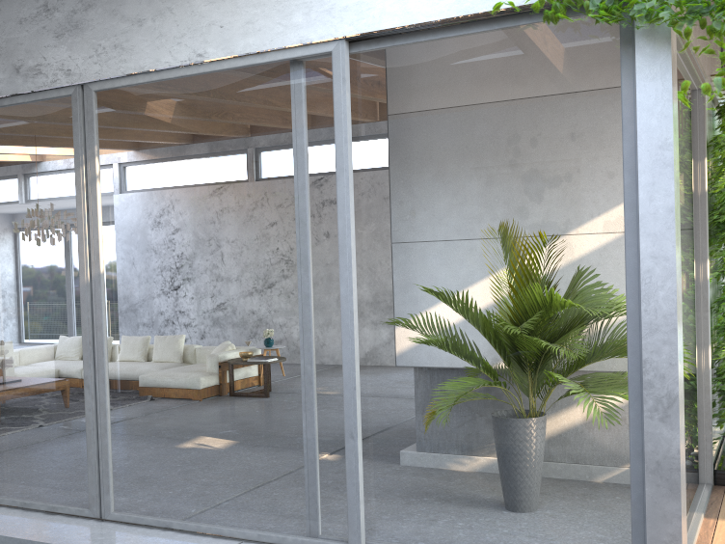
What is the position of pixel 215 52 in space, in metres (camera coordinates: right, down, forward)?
(-0.83, -1.24, 4.84)

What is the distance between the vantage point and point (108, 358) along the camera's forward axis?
5265 millimetres

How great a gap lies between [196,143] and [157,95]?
1.34ft

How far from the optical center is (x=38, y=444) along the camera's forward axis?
18.2ft

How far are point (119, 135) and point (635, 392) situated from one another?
3305 millimetres

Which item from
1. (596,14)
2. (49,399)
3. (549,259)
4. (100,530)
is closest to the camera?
(596,14)

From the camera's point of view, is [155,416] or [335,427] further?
[155,416]

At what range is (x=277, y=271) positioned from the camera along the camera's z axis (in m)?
4.71

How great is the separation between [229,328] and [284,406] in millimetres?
555

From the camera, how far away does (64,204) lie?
17.7ft

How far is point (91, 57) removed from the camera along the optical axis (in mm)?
5246

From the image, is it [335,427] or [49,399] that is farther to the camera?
[49,399]

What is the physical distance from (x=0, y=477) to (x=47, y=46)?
2.88 meters

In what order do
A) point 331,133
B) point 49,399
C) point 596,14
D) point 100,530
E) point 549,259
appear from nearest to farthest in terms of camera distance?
point 596,14 → point 549,259 → point 331,133 → point 100,530 → point 49,399

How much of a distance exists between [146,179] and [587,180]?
2.58 metres

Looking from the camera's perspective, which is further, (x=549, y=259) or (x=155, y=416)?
(x=155, y=416)

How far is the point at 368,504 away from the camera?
459 cm

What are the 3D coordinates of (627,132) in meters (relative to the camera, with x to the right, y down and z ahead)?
(1.21, -0.64, 3.96)

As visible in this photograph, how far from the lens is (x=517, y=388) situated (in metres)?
4.22

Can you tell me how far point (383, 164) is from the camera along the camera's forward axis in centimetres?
451

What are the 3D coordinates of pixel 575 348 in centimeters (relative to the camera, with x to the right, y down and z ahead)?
(101, 37, 409)

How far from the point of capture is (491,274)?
426 centimetres

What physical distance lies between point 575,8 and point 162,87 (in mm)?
2385
